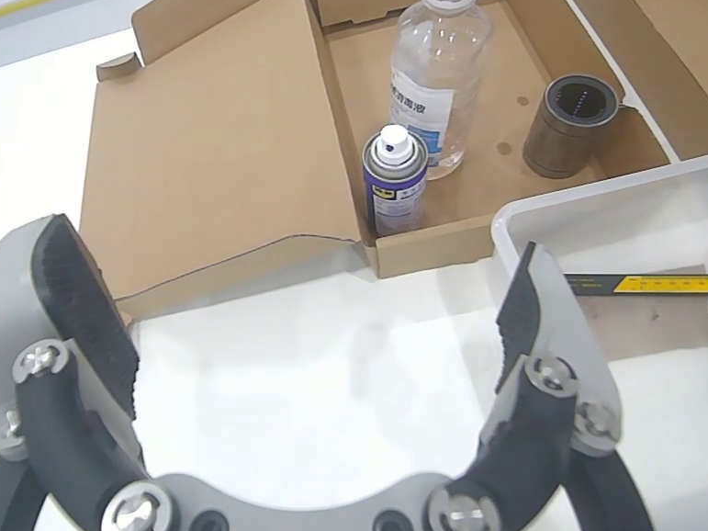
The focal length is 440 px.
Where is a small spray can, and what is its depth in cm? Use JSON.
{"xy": [393, 156], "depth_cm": 28.1}
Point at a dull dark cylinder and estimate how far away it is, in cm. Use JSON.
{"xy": [577, 109], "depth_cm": 33.8}
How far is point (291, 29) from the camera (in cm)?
41.9
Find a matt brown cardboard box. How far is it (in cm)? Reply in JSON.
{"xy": [225, 170], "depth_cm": 38.3}
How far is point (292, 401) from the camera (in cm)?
32.6
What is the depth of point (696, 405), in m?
0.28
